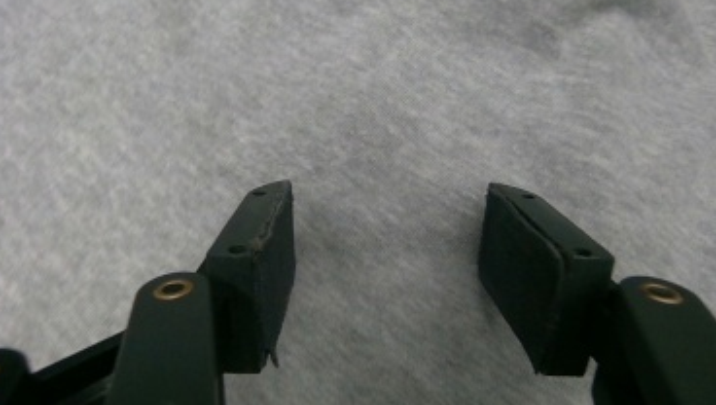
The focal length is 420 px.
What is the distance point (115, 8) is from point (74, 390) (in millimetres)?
138

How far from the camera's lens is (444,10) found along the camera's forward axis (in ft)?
0.51

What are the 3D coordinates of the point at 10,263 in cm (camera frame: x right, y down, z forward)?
(-8.3, 1.5, 10.0)

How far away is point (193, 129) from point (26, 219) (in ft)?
0.16

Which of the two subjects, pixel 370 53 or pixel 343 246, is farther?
pixel 370 53

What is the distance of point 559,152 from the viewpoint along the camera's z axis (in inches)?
4.93

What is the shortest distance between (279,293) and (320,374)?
0.02m

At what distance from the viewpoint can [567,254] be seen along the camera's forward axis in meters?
0.07

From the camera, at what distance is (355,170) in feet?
0.40

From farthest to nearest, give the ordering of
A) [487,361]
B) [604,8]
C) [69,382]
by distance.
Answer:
[604,8] → [487,361] → [69,382]

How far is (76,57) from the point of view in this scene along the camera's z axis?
0.14 metres

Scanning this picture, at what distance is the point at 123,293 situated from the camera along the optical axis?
9.9 cm

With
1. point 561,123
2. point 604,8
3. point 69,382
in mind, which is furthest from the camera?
point 604,8

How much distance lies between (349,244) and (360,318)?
0.02 meters

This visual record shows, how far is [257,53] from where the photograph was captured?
5.60 inches

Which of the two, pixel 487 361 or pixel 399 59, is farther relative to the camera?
pixel 399 59

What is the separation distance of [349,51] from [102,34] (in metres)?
0.08

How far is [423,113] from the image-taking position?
0.431ft

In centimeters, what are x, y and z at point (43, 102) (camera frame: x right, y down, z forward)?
(-9.5, -3.0, 12.6)

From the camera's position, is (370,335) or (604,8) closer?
(370,335)

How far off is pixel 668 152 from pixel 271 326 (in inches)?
5.16

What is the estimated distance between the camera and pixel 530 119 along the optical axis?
0.13 m

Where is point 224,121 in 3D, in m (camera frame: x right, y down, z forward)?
(-0.040, -0.025, 0.128)
